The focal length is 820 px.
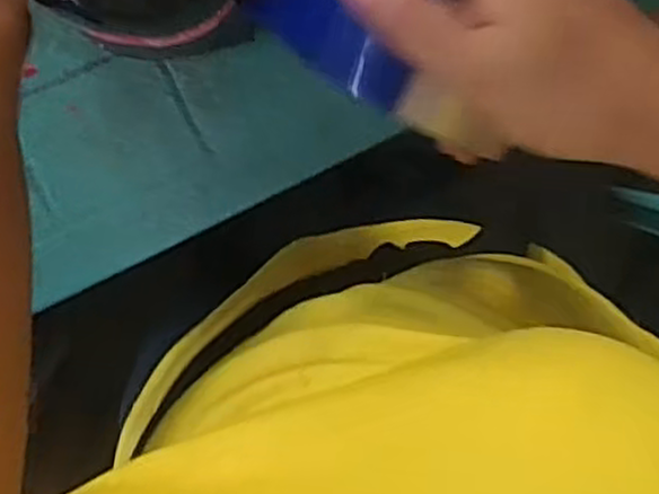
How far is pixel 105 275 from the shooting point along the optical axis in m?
0.56

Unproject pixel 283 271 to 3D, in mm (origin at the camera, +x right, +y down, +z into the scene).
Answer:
(-25, 11, 447)

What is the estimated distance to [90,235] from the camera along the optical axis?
1.826ft

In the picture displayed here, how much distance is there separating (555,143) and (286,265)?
0.21 metres

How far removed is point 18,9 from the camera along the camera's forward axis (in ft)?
1.01

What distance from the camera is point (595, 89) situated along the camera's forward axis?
25.6 cm

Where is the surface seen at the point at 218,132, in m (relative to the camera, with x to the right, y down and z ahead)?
(-0.077, -0.080, 0.559)

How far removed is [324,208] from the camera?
583 millimetres

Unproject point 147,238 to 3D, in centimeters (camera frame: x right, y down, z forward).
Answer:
(-12.4, -0.7, 56.3)

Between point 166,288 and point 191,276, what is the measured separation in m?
0.02

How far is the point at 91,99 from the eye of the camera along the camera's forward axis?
21.64 inches

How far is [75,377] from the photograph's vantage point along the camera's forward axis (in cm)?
57.0

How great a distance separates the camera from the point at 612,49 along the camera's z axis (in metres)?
0.25

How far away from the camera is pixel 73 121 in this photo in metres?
0.55

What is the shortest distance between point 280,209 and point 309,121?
2.58 inches
